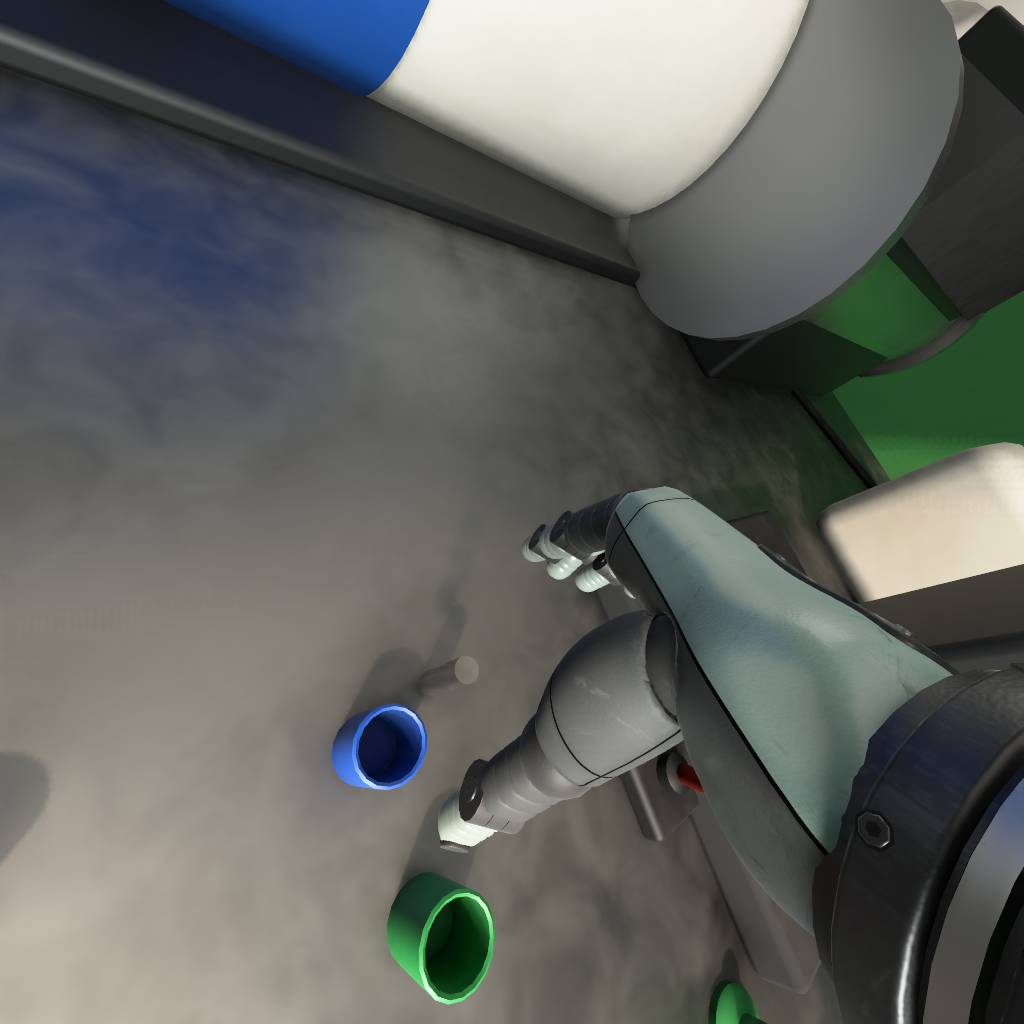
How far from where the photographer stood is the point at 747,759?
6.5 cm

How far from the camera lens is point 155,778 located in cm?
20.8

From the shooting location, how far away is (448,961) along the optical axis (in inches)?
8.81

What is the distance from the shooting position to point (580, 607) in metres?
0.398

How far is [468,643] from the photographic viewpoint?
0.324 meters

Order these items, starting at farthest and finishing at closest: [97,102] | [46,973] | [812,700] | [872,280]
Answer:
1. [872,280]
2. [97,102]
3. [46,973]
4. [812,700]

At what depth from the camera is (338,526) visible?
12.17 inches

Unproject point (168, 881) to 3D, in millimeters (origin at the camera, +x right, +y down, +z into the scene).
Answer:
(-155, 166, 196)

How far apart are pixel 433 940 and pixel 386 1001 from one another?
30mm

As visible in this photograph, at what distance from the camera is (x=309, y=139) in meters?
0.431

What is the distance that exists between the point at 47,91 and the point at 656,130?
24.77 inches

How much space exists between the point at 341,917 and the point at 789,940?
319 mm

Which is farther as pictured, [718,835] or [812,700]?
[718,835]

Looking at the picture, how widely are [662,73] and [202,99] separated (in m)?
0.495

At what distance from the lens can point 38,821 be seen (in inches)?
7.25

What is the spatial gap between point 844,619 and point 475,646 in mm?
279

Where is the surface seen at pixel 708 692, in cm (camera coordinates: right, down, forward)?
(3.4, 3.1, 7.5)

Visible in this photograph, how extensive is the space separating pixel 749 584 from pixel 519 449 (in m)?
0.372

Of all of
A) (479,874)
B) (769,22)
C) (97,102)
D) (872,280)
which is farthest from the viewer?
(872,280)

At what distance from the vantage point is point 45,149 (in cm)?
31.3

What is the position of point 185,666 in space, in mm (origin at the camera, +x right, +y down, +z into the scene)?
(-173, 82, 232)

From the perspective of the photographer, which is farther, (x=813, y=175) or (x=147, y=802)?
(x=813, y=175)

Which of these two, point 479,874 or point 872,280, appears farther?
point 872,280
